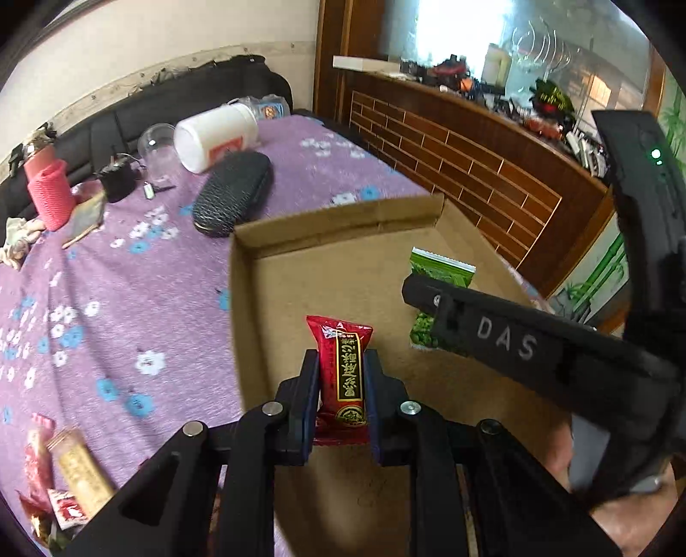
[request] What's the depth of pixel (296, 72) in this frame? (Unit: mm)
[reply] It's 1194 millimetres away.
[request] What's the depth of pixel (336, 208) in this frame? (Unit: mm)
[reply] It's 214 millimetres away.
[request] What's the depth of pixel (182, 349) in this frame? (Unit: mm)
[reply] It's 167 millimetres away.
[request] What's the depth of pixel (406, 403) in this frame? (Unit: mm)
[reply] It's 80 millimetres away.
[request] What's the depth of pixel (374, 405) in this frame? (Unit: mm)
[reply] It's 83 millimetres away.
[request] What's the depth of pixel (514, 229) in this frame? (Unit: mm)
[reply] It's 680 millimetres away.
